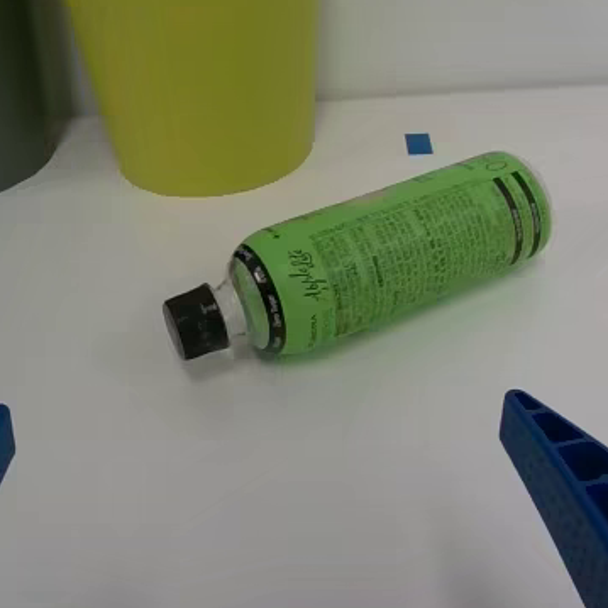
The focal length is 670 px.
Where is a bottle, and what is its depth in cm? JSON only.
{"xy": [320, 278], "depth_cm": 30.2}
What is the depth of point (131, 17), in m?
0.407
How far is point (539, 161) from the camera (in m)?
0.482
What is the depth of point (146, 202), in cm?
48.6
